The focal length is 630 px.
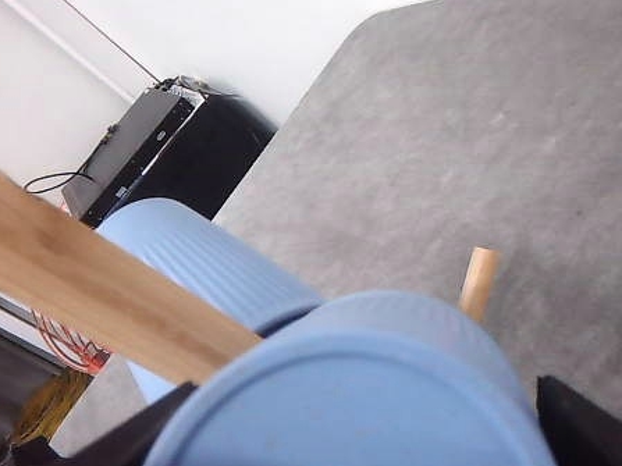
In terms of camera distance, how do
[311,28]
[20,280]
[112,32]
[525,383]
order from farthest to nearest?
[112,32], [311,28], [525,383], [20,280]

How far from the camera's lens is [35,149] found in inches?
80.99

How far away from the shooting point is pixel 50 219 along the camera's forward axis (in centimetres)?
16.1

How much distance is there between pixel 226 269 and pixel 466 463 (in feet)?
0.606

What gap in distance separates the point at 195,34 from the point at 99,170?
1.687 feet

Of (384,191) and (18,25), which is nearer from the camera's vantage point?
(384,191)

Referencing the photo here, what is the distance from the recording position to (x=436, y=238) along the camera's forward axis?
0.535 metres

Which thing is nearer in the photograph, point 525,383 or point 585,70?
point 525,383

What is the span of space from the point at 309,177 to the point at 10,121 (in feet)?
5.067

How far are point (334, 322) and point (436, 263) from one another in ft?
1.425

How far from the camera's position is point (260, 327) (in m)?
0.210

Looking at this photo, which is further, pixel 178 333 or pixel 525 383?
pixel 525 383

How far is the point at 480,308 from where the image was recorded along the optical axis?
0.249 metres

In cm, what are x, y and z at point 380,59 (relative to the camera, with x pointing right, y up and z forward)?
(9.2, 23.0, 83.4)

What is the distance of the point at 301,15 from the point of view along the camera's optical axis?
1.084 meters

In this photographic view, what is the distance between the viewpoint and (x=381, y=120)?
0.731 m

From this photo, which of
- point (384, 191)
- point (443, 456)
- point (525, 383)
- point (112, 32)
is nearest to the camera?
point (443, 456)

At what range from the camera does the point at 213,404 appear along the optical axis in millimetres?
86

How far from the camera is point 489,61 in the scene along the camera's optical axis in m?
0.641

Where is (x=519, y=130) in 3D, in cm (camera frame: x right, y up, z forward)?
(18.2, 9.0, 53.9)

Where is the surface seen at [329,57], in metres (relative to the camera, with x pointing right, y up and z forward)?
(0.033, 0.316, 1.145)

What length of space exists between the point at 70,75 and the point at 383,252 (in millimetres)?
1712

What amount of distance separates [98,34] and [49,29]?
0.421 ft
